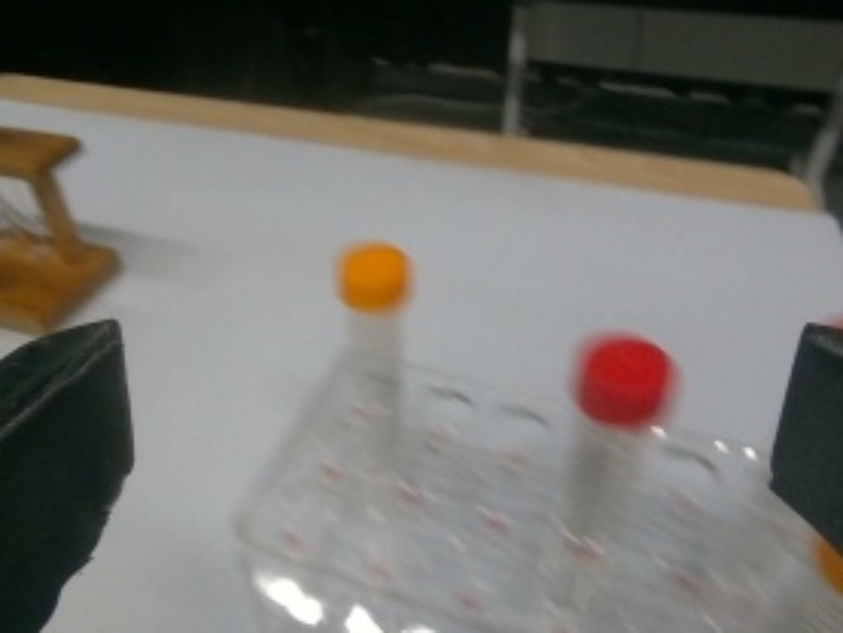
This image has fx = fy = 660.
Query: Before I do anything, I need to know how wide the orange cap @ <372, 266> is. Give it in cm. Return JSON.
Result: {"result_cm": 1.9}
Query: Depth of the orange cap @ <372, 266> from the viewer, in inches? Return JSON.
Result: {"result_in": 7.3}
